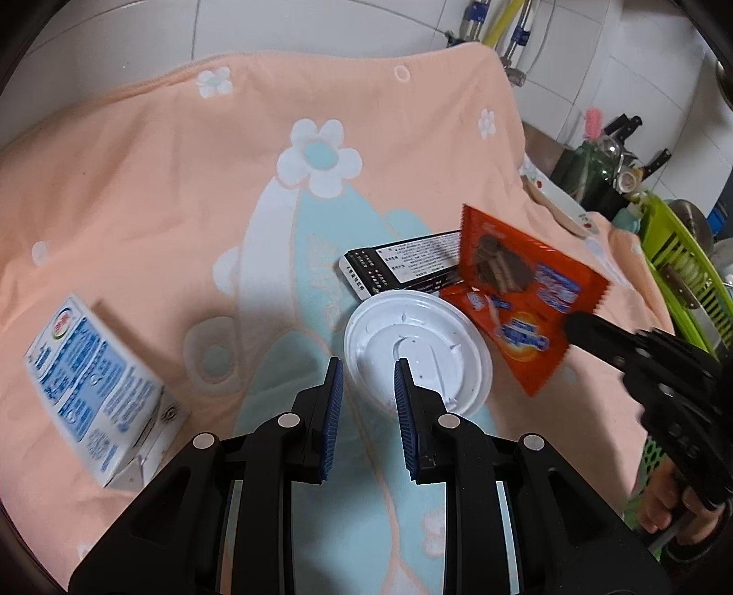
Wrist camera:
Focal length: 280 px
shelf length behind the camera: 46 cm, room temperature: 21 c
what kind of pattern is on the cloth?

it has a printed pattern with white flowers on it.

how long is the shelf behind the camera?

the shelf behind the camera is 46 cm long.

is the white lid seen at (416, 338) closer than 400 mm to the camera
Answer yes or no.

yes

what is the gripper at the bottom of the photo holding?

it isn't holding anything, its two black jaws are open and empty.

How far is it from the white lid seen at (416, 338) over to the peach blanket seen at (137, 183)?

roughly 255 mm

What's the distance from my viewpoint to pixel (449, 251)?

roughly 229 mm

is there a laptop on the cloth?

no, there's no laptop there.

